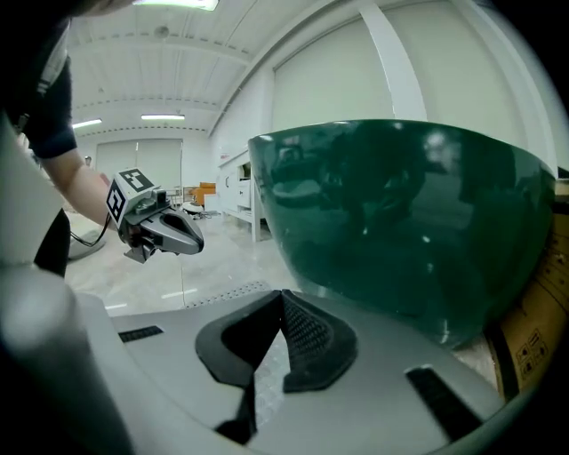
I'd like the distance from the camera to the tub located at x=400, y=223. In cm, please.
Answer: 21.7 cm
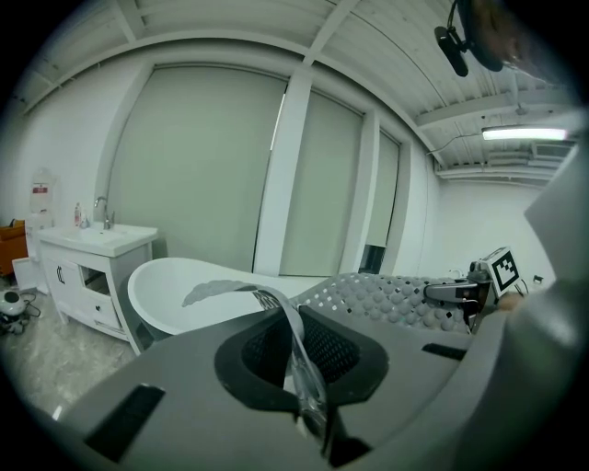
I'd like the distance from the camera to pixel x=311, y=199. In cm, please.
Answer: 134.6 cm
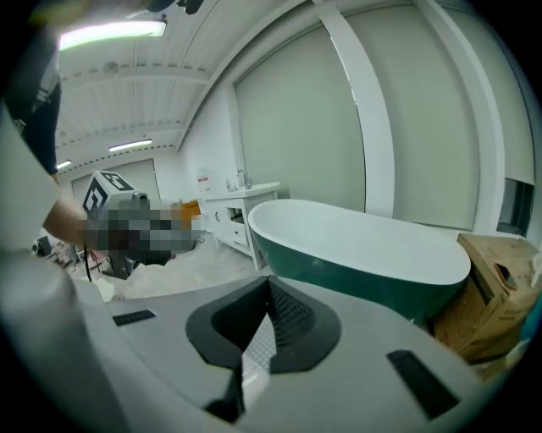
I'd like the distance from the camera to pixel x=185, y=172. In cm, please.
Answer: 399.1 cm
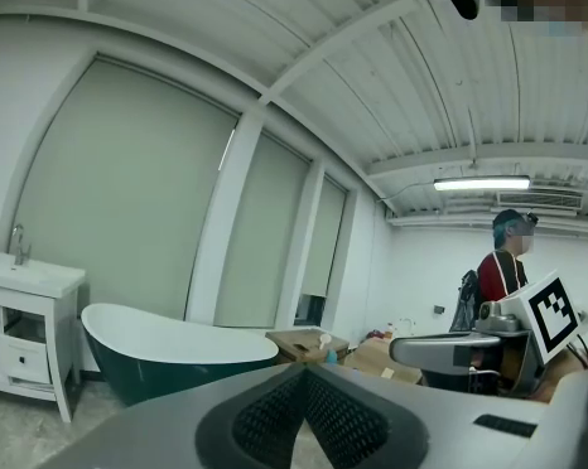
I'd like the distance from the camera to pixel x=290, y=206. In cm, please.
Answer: 224.3 cm
